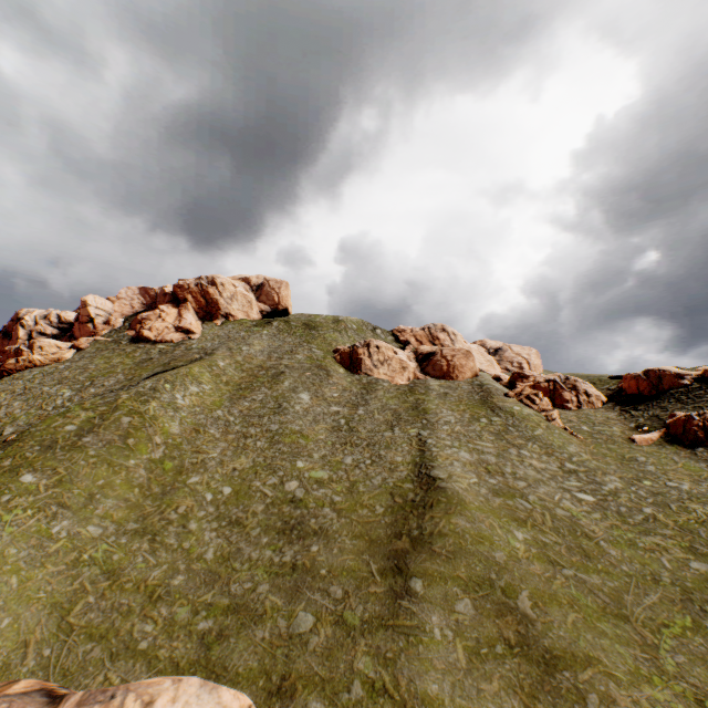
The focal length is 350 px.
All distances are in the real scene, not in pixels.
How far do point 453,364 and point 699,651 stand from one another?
4200 cm

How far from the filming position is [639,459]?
116 ft

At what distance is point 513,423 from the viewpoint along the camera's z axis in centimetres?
4131

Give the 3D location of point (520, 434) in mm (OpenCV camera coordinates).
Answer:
(18401, 8864, 39125)

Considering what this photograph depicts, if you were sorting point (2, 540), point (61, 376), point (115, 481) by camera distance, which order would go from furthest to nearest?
point (61, 376), point (115, 481), point (2, 540)

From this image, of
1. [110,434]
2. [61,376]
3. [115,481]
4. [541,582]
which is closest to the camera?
[541,582]

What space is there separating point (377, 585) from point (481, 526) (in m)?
8.48

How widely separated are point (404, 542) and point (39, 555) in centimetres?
2301

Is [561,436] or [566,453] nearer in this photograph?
[566,453]

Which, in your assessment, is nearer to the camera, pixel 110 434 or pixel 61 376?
pixel 110 434

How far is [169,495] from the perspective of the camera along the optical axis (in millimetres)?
29969

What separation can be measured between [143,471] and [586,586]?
112 ft

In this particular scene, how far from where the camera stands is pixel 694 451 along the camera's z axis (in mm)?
35250

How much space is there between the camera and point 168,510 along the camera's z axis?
28297mm

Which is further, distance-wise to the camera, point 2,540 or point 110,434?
point 110,434

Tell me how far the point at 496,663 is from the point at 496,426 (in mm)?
26520

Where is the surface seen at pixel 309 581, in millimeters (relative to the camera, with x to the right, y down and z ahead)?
(-2761, 14008, 21812)

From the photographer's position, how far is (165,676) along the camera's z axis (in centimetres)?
1664

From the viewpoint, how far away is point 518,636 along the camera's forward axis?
17.6 metres

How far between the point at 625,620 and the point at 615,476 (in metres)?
17.3

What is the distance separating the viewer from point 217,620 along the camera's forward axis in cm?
1984

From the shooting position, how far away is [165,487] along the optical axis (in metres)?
30.8

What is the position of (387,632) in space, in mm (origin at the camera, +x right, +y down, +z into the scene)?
(1711, 14110, 17953)
